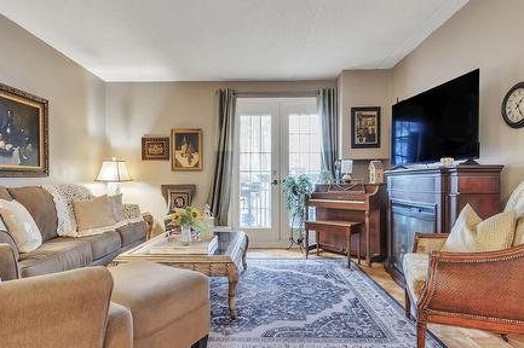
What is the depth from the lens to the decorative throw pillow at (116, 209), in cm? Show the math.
Edges: (115, 194), (119, 222)
Actual size across the line of sight ≈ 33.2 cm
Apparent size = √((119 - 115)² + (222 - 194)²) = 28 px
Focal length ≈ 360 px
Distance from the camera = focal length · actual size / apparent size = 360 · 33.2 / 28 = 426.9 cm
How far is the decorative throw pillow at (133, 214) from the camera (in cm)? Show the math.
Edges: (124, 213), (142, 213)
Actual size across the line of sight ≈ 22.5 cm
Apparent size = 142 - 124 = 18 px
Distance from the camera = focal length · actual size / apparent size = 360 · 22.5 / 18 = 450.0 cm
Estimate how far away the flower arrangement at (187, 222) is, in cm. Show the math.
Edges: (171, 223), (205, 223)
Actual size across the line of sight ≈ 27.2 cm
Apparent size = 205 - 171 = 34 px
Distance from the camera = focal length · actual size / apparent size = 360 · 27.2 / 34 = 288.0 cm
